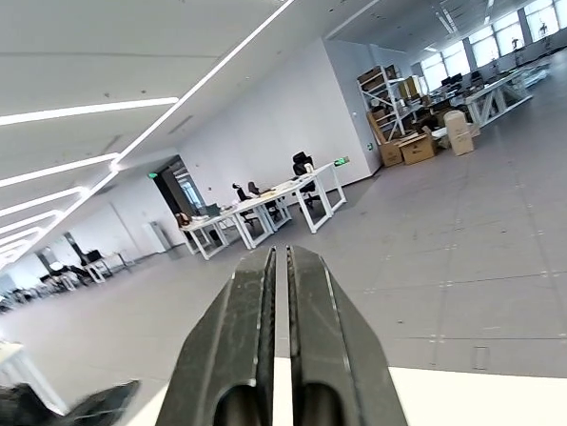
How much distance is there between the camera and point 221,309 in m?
0.064

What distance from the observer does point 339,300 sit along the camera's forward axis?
0.063 metres

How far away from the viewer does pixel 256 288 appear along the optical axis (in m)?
0.068

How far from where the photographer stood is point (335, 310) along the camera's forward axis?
0.061m

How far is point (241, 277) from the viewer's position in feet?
0.234
